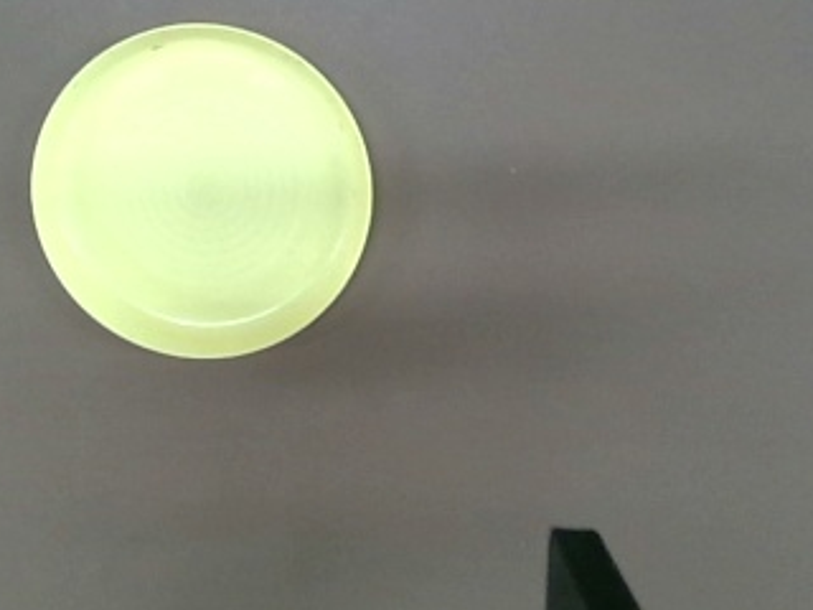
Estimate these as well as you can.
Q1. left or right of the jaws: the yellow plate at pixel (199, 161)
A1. left

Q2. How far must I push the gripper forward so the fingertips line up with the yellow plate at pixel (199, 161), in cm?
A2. 39.1

